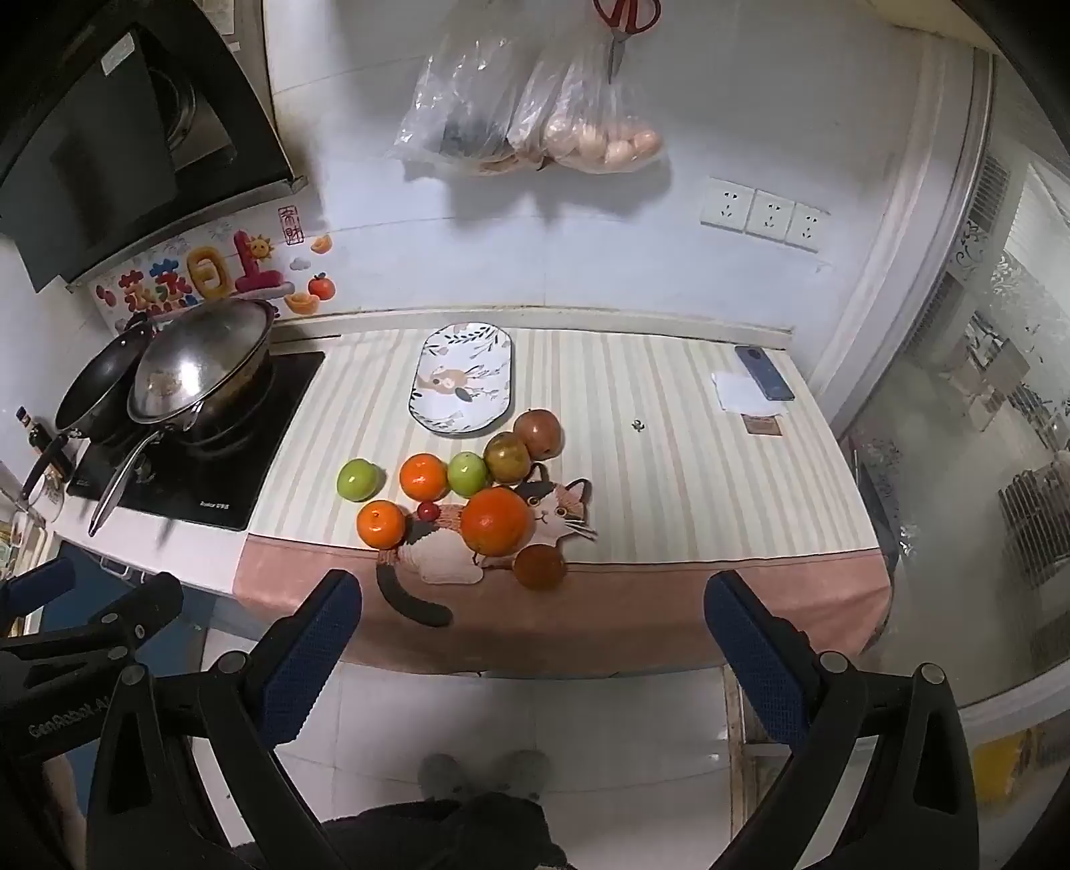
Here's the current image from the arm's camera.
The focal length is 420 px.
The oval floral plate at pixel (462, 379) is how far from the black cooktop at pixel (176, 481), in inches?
about 22.2 inches
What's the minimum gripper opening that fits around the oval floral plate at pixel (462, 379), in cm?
about 15.9 centimeters
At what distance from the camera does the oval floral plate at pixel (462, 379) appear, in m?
about 0.677 meters
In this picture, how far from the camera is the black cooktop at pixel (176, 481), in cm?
about 53.4 centimeters
